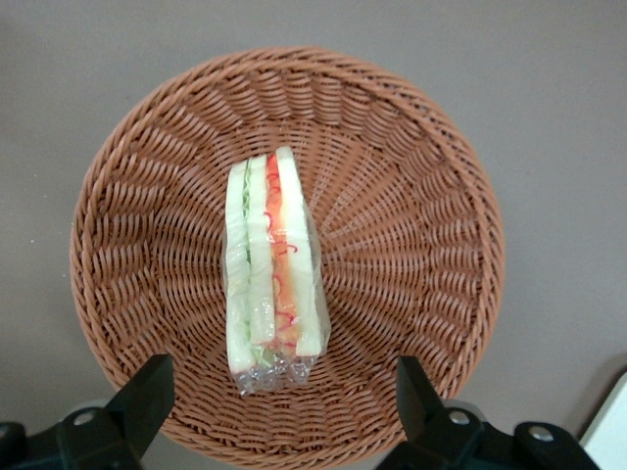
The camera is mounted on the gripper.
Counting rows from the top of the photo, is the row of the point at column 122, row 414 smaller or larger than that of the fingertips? larger
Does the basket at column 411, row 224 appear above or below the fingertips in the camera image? above
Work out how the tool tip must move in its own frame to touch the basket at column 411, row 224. 3 inches right, 2 inches up, 5 inches forward
